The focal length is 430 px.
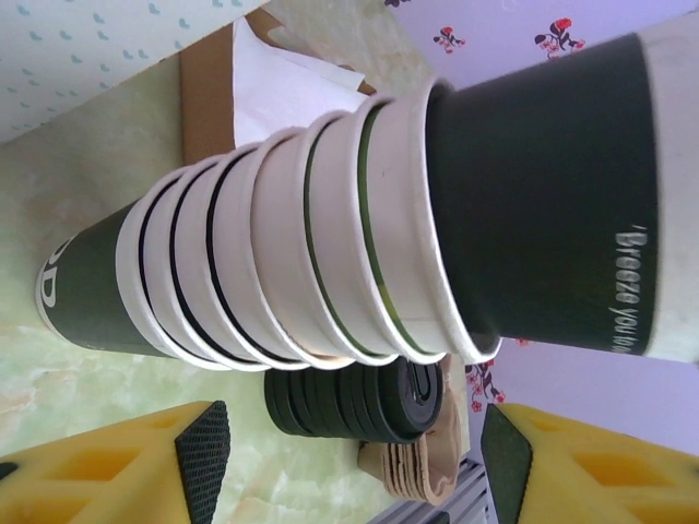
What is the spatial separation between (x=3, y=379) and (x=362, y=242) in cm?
20.3

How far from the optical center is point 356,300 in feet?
0.368

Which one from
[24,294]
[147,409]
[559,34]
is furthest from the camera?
[559,34]

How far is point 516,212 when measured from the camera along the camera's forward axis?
8.8 cm

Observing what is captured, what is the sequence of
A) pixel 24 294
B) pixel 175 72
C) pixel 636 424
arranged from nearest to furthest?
pixel 24 294 → pixel 175 72 → pixel 636 424

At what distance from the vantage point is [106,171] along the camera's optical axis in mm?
257

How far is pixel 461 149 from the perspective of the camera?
9.7 centimetres

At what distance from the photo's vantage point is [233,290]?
131 millimetres

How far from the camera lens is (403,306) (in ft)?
0.352

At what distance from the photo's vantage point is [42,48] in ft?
0.483

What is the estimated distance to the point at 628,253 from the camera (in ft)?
0.253

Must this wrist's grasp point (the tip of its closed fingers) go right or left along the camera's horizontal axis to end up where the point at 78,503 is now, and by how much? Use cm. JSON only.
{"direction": "left", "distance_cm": 3.9}

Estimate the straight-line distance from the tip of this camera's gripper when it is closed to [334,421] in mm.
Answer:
233

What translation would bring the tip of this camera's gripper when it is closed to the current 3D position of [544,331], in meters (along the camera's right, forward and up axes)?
(0.043, 0.002, 0.014)

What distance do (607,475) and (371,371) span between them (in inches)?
9.42

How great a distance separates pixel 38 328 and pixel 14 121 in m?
0.101

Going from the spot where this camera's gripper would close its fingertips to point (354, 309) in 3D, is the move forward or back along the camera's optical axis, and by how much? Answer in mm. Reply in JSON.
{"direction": "forward", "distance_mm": 19}

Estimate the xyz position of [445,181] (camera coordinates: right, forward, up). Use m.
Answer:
(0.022, 0.097, 0.018)

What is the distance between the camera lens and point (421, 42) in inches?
29.49

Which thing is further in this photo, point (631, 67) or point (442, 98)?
point (442, 98)

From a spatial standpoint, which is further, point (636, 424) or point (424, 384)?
point (636, 424)

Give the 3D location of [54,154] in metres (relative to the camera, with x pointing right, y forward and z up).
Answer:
(-0.162, 0.233, 0.059)

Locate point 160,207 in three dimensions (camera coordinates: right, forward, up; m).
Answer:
(-0.065, 0.147, 0.019)

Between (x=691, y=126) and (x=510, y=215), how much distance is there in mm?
32

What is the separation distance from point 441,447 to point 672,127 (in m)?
0.452

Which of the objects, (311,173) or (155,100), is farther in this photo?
(155,100)
